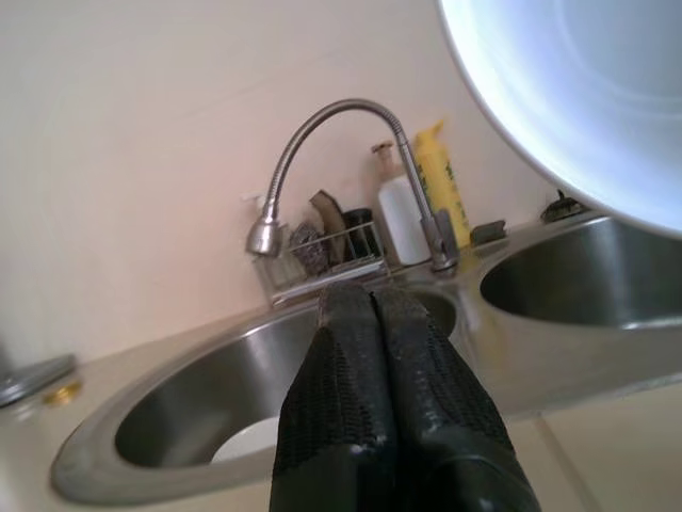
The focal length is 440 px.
Question: Tell me how far into the scene the point at <403, 403> sits, measured from the camera. Use m.
Answer: Approximately 0.063 m.

Question: How long would a straight line from the point at <639, 321> to the point at <537, 464> be? Use m.
Answer: Approximately 0.473 m.

Question: Is the point at <537, 464> at less than 0.08 m from the camera? Write 1 for yes and 0 for no.
Answer: 0

